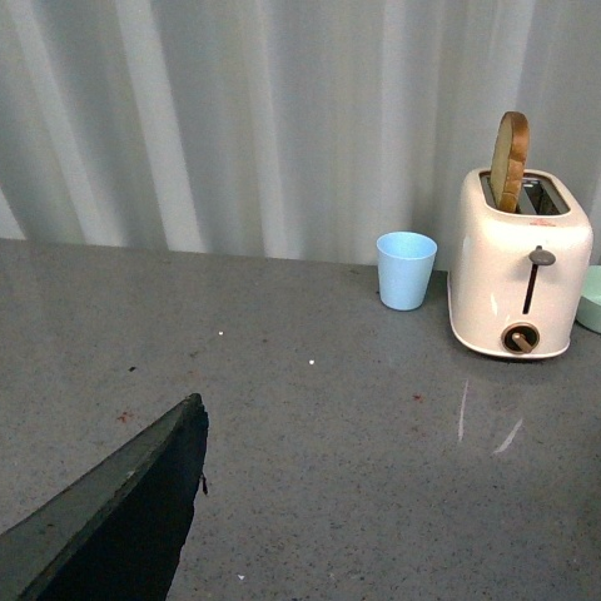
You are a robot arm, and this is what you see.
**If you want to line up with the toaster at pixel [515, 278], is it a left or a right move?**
right

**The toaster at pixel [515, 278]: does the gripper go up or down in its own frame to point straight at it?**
down

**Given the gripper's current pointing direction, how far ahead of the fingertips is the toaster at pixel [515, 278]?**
0.37 m

